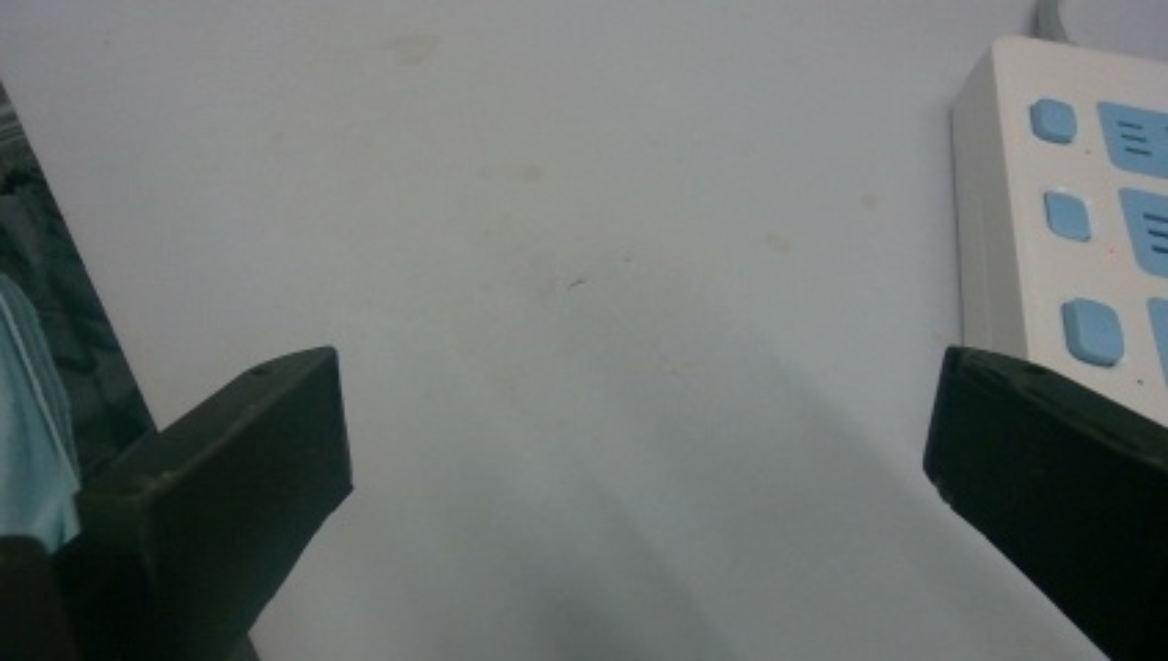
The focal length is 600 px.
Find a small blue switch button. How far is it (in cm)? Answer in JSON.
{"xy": [1092, 329], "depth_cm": 15.0}
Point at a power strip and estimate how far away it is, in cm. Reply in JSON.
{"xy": [1059, 108], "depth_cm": 19.6}
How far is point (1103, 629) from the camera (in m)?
0.068
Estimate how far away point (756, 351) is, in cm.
18.0
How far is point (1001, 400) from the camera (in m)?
0.077
